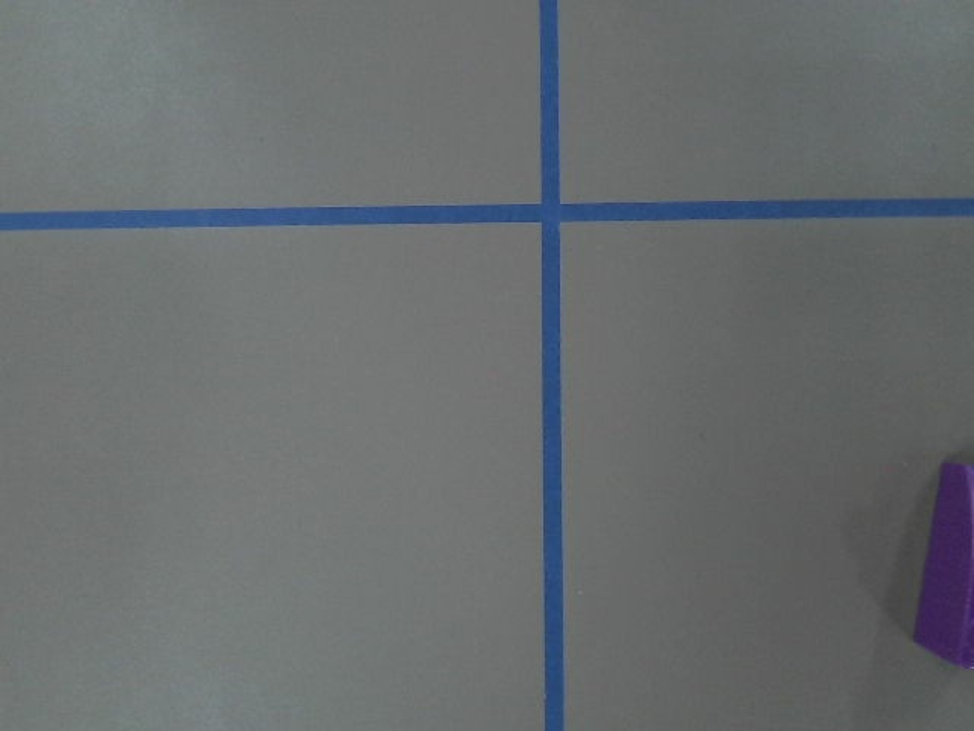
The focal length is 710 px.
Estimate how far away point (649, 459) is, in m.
0.37
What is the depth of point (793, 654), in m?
0.36
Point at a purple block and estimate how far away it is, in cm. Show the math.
Position in the image: (945, 623)
Endpoints: (944, 465), (944, 658)
Apparent span = 658 - 465 = 193 px
Physical span ~ 9.5 cm
Depth = focal length * physical span / apparent span = 710 * 9.5 / 193 = 34.9 cm
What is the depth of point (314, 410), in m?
0.38
